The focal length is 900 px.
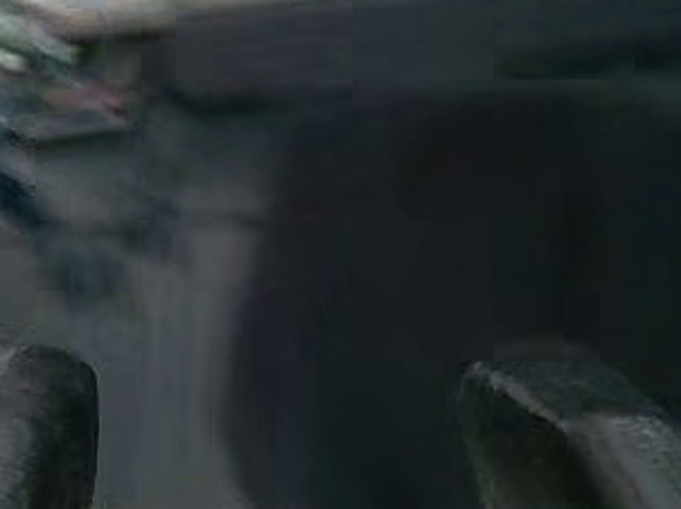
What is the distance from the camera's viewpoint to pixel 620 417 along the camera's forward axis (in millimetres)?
75

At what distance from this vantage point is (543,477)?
0.262ft

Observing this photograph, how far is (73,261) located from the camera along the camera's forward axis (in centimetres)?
62.6

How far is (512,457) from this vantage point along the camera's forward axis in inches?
3.41

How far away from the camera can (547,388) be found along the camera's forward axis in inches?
3.30

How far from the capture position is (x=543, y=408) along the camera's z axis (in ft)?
0.262

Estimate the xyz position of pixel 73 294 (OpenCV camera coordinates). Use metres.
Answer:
(-0.195, 0.029, 0.640)

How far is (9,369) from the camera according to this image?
79 millimetres

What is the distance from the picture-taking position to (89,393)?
0.285 feet

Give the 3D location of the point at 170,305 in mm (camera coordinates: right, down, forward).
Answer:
(-123, 37, 640)

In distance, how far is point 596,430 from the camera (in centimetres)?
7.4
